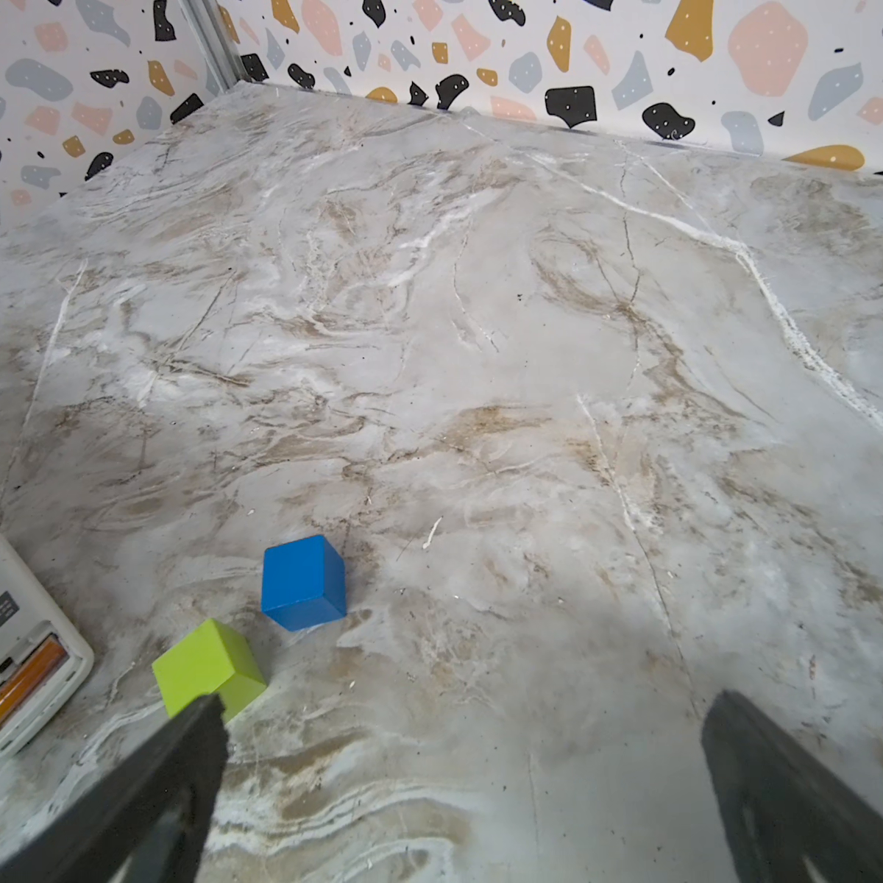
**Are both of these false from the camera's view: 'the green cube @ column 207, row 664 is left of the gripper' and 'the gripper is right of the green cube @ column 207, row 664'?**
no

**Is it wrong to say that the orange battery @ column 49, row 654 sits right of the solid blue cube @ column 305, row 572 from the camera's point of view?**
yes

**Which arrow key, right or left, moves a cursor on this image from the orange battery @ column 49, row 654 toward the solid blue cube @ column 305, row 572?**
right

